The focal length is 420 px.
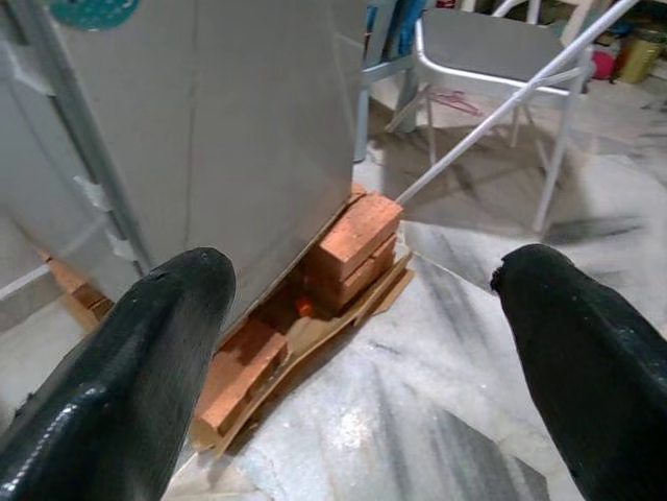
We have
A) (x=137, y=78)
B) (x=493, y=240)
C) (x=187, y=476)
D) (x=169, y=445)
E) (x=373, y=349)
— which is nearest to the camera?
(x=169, y=445)

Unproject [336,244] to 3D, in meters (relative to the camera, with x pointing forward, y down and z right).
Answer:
(0.832, -0.001, 0.007)

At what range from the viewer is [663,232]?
3.918ft

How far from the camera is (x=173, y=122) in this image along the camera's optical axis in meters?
0.39

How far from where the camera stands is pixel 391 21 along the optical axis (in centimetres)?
107.1

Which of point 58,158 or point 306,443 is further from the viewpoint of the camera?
point 306,443

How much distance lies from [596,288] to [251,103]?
1.482ft

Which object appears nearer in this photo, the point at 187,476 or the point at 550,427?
the point at 550,427

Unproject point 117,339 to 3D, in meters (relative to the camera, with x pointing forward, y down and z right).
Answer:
(0.062, 0.014, -0.031)

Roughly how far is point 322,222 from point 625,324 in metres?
0.75

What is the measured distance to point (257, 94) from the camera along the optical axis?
476 mm

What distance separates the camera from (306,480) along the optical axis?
2.417 feet

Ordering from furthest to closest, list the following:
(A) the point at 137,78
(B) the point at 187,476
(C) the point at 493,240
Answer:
(C) the point at 493,240
(B) the point at 187,476
(A) the point at 137,78

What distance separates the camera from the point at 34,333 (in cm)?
88.3

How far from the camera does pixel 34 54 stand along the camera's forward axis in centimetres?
29.2

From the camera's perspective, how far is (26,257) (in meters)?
0.86

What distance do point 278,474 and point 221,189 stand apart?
1.732ft

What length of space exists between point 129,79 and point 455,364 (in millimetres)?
796

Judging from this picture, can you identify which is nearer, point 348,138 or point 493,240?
point 348,138

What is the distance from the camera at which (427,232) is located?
1.13m

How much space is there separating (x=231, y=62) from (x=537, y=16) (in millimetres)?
1055

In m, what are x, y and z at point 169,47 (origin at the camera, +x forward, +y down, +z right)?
(0.349, -0.163, -0.134)

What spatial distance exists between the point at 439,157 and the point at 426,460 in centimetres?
90.4
